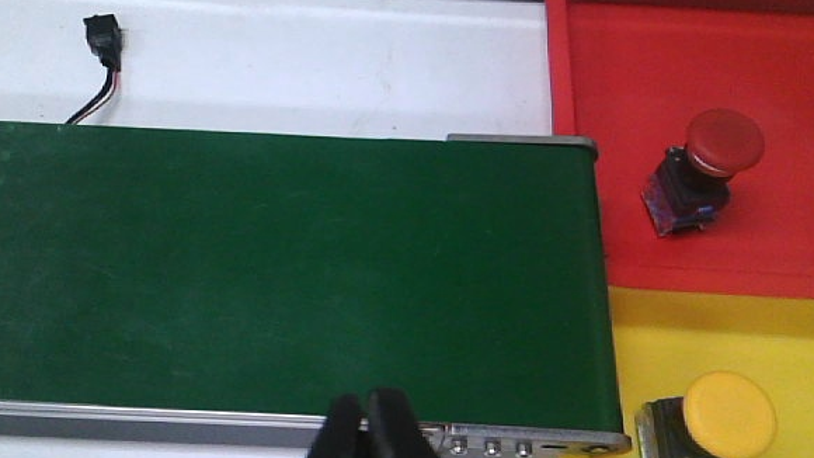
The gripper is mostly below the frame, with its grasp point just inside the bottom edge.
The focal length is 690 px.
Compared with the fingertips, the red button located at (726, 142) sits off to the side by 180mm right.
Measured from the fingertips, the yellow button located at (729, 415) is 236mm away.
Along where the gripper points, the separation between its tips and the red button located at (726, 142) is 257mm.
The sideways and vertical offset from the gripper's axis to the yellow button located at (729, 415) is 150mm right and 94mm down.
